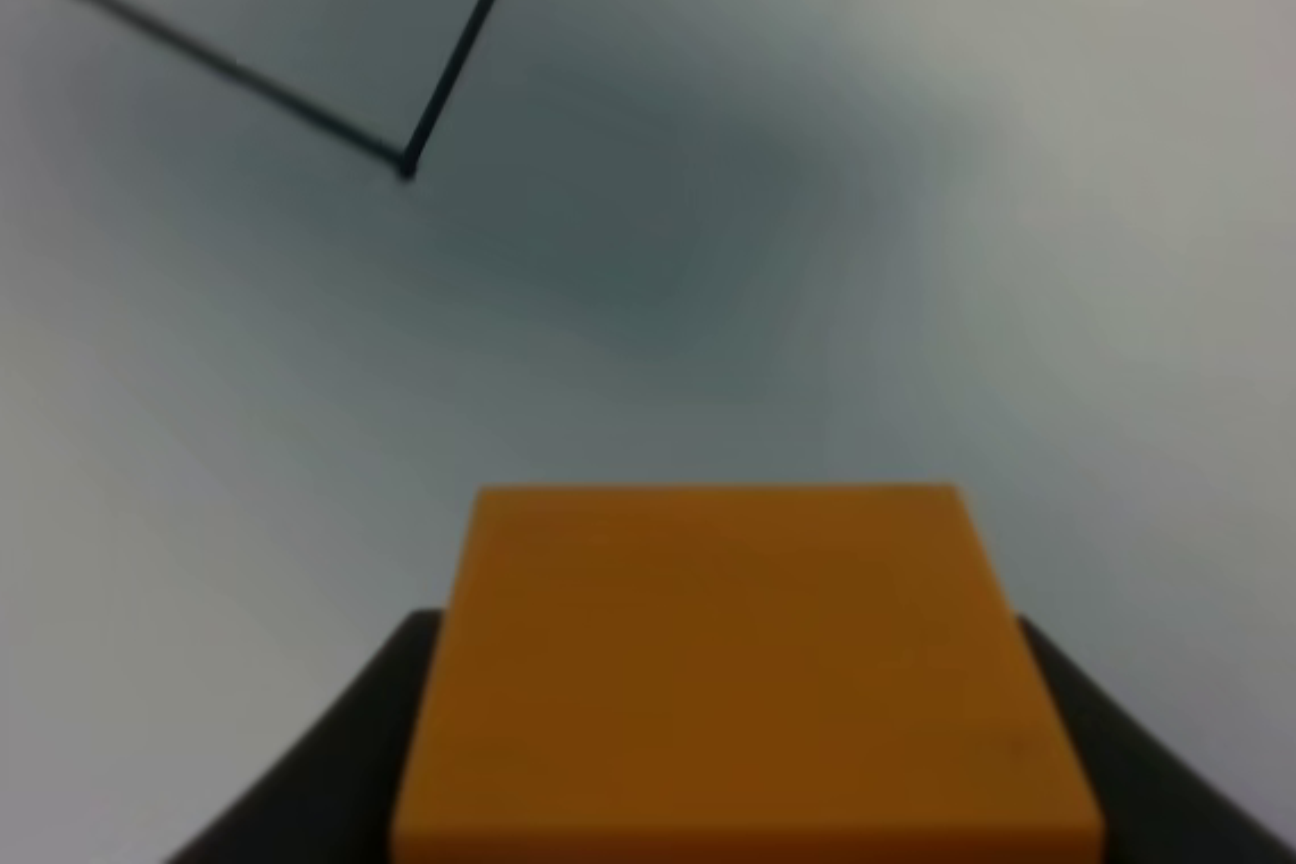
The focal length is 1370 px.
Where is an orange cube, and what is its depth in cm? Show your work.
Pixel: (742, 685)
Edges: (430, 674), (1040, 674)
Size in pixels = 1040 - 430 = 610 px
Actual size ≈ 4.3 cm
Distance = focal length × actual size / size in pixels = 1370 × 4.3 / 610 = 9.7 cm
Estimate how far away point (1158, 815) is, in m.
0.09
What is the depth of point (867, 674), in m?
0.10
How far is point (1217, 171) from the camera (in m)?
0.21
